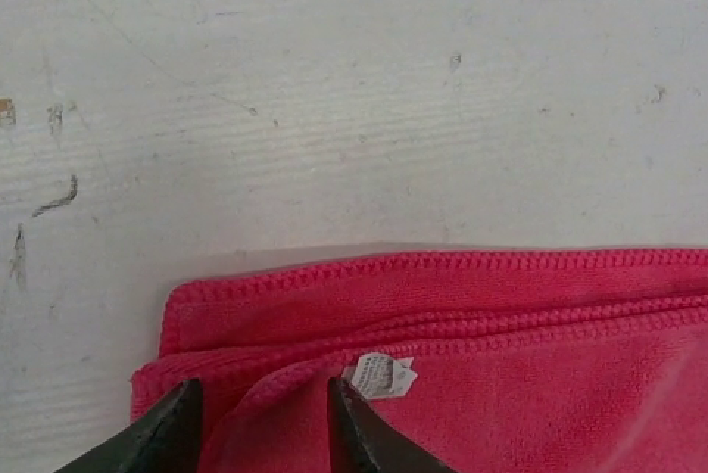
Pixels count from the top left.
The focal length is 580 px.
left or right of the gripper, the red towel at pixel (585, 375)? Tell me briefly.
My answer: right.
how far forward along the gripper's pointing direction is the small white label relative to the finger tips
Tell me briefly.
1.4 cm or so.
How deep is the red towel relative to the fingertips, in the gripper's pointing direction? Tell me briefly.
2.6 cm from the fingertips.
